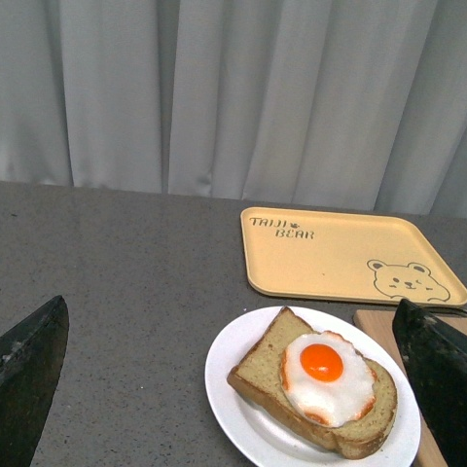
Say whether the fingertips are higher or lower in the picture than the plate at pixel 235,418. Higher.
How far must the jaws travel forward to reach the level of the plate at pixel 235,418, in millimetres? 138
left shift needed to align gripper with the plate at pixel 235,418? No.
